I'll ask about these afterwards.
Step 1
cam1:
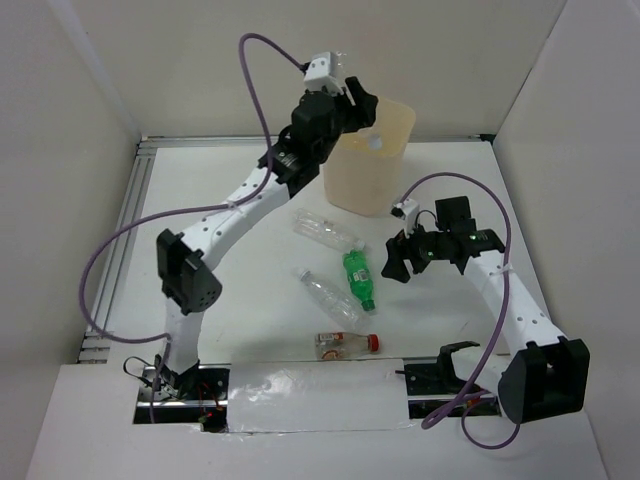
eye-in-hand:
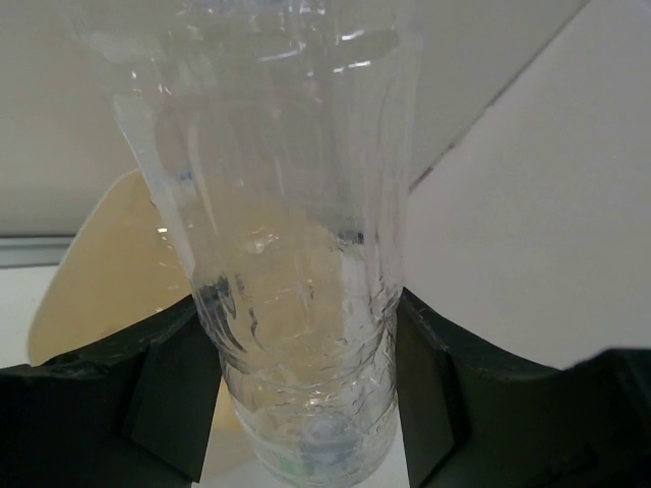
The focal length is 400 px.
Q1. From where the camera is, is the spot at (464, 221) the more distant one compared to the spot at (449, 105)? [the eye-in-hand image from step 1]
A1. Yes

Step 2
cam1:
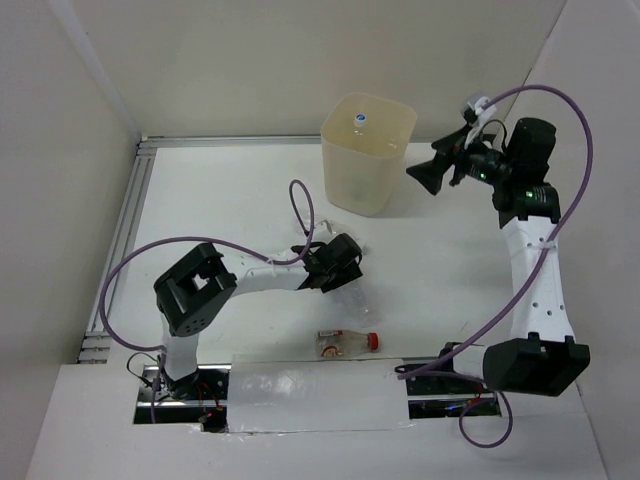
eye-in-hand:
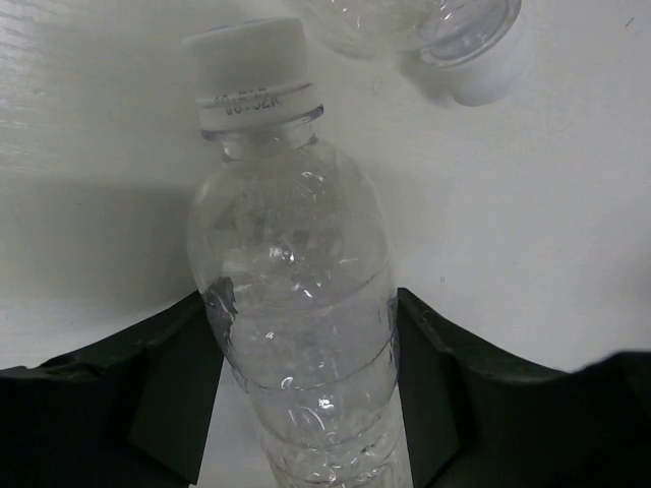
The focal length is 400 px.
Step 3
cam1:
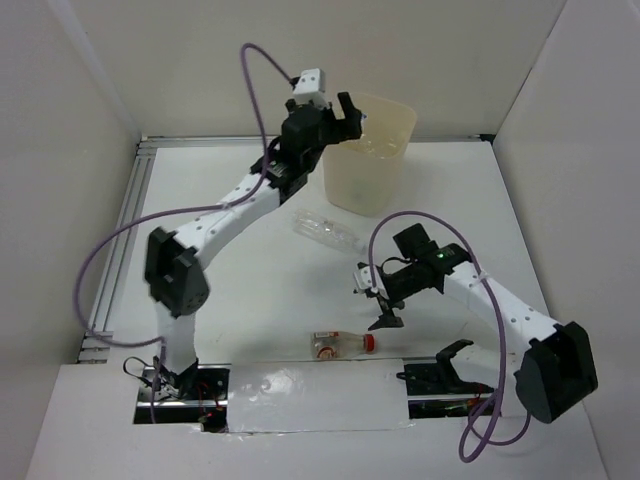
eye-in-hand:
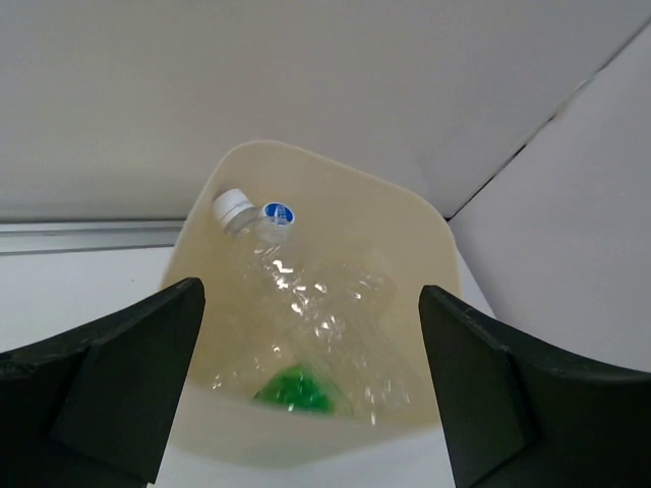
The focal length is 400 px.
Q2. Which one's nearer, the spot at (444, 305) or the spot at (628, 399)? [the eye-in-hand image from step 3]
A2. Comparing the spot at (444, 305) with the spot at (628, 399), the nearer to the camera is the spot at (628, 399).

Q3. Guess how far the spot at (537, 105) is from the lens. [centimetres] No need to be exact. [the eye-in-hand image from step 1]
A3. The z-distance from the camera to the spot at (537, 105) is 58cm.

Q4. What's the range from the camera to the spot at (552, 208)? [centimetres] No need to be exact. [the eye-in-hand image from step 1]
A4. The distance between the lens and the spot at (552, 208) is 56cm.

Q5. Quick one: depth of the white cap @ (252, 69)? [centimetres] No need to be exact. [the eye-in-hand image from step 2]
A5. The white cap @ (252, 69) appears at a camera distance of 11cm.

